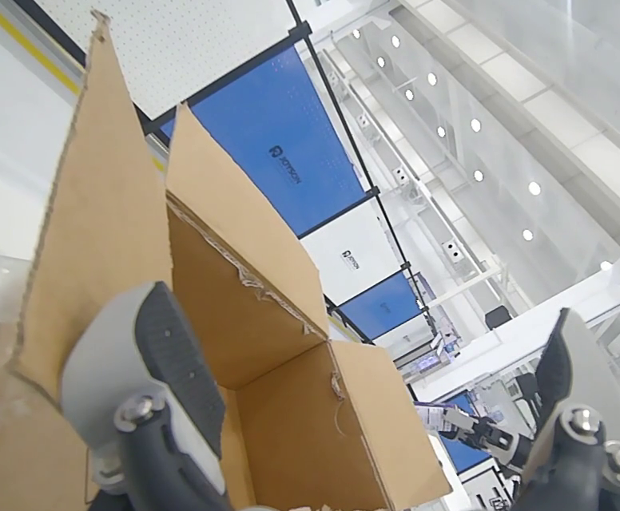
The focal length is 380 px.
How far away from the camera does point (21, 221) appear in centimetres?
38.7

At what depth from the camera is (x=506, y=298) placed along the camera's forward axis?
735.3cm

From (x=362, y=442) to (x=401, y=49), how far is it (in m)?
10.233

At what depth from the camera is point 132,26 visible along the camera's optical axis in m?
2.050

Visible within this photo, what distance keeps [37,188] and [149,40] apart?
3.514 ft

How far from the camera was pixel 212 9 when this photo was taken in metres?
2.073

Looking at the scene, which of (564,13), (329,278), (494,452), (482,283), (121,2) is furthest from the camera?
(482,283)

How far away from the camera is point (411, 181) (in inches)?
342.04

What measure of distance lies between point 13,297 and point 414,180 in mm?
8864

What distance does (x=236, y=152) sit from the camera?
271.6cm

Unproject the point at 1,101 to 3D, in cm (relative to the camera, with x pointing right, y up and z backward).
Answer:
(-111.8, 55.8, -153.3)

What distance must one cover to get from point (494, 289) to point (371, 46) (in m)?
6.744

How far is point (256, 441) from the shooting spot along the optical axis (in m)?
0.484

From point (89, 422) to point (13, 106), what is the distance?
1.935 m

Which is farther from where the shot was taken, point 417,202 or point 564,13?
point 417,202

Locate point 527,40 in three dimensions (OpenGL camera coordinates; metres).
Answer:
(3.828, 3.863, -6.523)

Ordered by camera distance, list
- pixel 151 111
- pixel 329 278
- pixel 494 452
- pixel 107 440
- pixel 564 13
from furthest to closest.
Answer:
pixel 564 13, pixel 329 278, pixel 151 111, pixel 494 452, pixel 107 440

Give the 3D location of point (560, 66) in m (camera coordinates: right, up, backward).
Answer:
(4.219, 3.257, -6.129)

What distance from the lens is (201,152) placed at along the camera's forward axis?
386mm

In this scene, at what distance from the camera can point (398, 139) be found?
356.49 inches

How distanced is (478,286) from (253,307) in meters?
8.061

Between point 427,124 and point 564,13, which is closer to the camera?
point 564,13

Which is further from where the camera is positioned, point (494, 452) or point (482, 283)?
point (482, 283)
